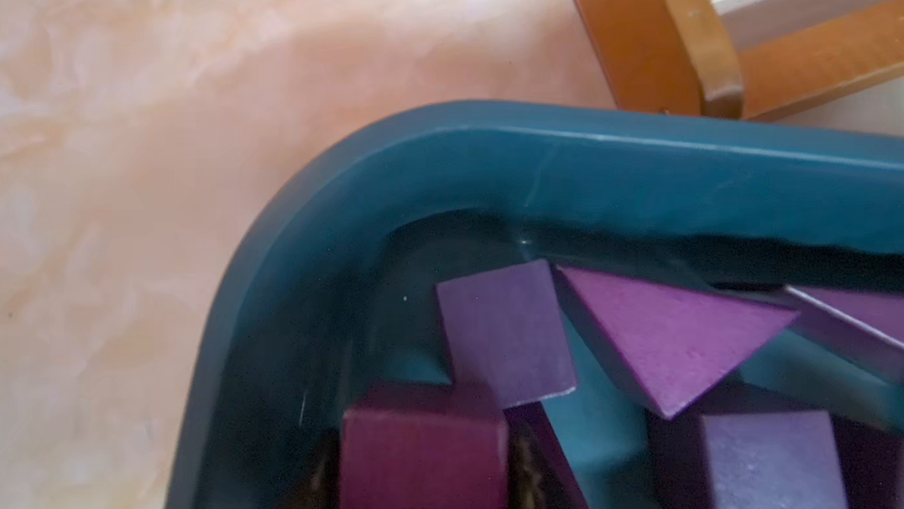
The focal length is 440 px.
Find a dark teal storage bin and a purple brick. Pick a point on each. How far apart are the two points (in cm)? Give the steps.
Dark teal storage bin: pixel (767, 202), depth ≈ 8.8 cm
Purple brick: pixel (501, 309), depth ≈ 10.3 cm
Gap across the image ≈ 5.5 cm
Depth gap = 10.3 − 8.8 = 1.5 cm
Total distance = √(gap across the image² + depth gap²) = √(5.5² + 1.5²) = 5.7 cm
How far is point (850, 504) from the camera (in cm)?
9.4
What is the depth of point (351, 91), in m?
0.154
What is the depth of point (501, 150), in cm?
8.2
